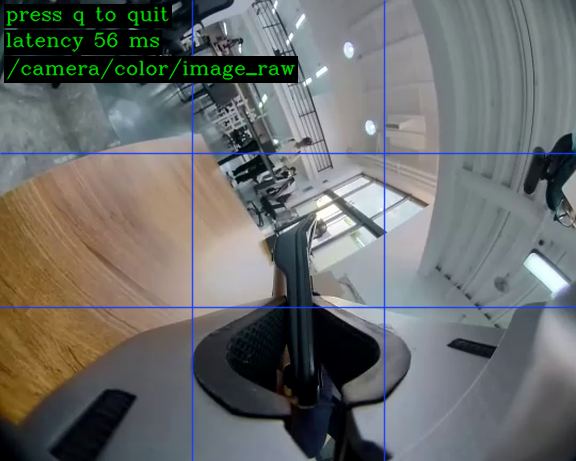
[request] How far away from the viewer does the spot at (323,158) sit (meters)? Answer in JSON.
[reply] {"value_m": 6.25}
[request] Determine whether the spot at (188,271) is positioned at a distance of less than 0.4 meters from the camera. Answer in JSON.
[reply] {"value": true}
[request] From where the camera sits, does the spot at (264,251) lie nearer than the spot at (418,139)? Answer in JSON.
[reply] {"value": true}
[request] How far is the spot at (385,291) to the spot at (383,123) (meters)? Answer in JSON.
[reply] {"value_m": 5.39}
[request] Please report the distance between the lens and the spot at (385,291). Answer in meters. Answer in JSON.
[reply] {"value_m": 2.51}
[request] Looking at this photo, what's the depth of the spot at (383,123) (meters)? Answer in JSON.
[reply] {"value_m": 4.37}
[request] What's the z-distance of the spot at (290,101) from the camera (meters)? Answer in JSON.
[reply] {"value_m": 4.65}
